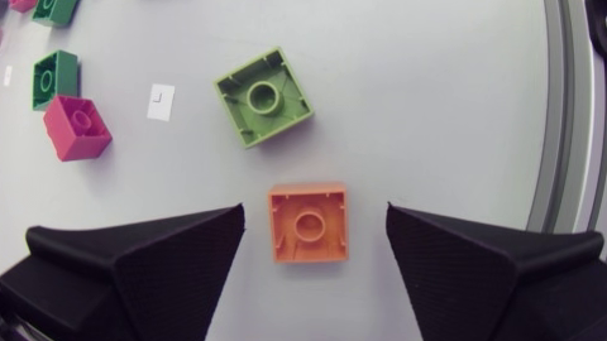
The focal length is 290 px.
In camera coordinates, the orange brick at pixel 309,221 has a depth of 5 in.
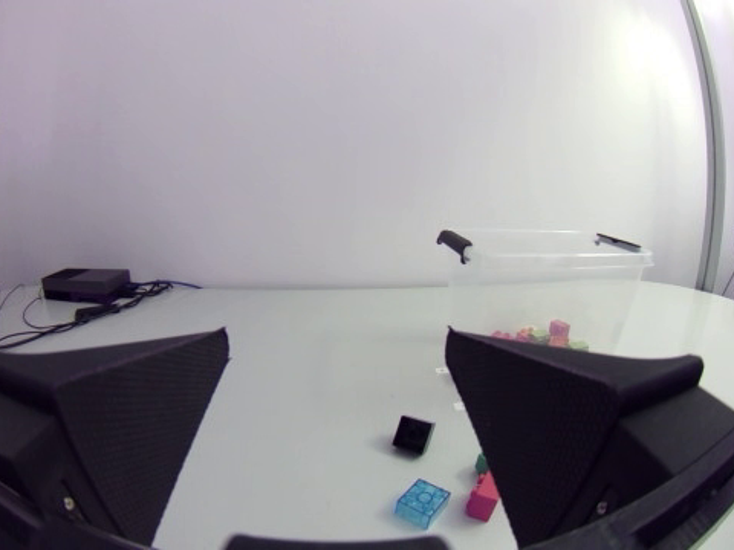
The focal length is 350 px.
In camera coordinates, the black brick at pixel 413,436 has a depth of 12 in.
